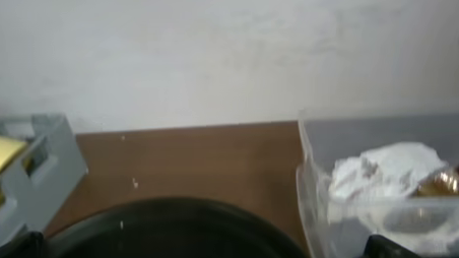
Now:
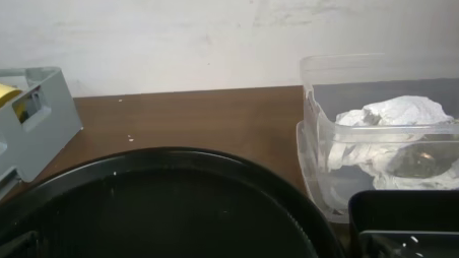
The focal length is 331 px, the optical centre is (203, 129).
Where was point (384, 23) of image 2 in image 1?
[379, 63]
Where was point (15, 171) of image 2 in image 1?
[25, 225]
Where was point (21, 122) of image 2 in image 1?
[29, 175]
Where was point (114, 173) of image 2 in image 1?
[120, 224]
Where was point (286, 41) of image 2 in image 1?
[284, 80]
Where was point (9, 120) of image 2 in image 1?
[18, 176]
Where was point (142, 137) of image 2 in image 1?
[146, 181]
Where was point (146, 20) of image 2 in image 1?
[147, 62]
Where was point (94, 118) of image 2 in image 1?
[99, 158]
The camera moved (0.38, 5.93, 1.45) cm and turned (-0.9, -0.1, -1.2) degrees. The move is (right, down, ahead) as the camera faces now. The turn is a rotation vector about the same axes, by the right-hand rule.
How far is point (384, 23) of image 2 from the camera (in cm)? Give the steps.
Match in image 1: (379, 63)
Lens distortion: small
Without the rotation = (379, 63) rotated by (0.9, 0.1, 1.2) degrees = (382, 61)
Shift in y = 61 - 23 = 38 px
Pixels from centre = 61 - 129 = -68 px
Depth = (focal length * move down - pixels from centre * move ahead) / shift = (331 * 5.93 - (-68) * 1.45) / 38 = (1962.83 - (-98.6)) / 38 = 2061.43 / 38 = 54.2 cm
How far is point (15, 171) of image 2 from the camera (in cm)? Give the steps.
Match in image 1: (25, 225)
Lens distortion: small
Without the rotation = (25, 225) rotated by (0.9, 0.1, 1.2) degrees = (25, 216)
Shift in y = 216 - 171 = 45 px
Pixels from centre = 216 - 129 = 87 px
Depth = (focal length * move down - pixels from centre * move ahead) / shift = (331 * 5.93 - 87 * 1.45) / 45 = (1962.83 - 126.15) / 45 = 1836.68 / 45 = 40.8 cm
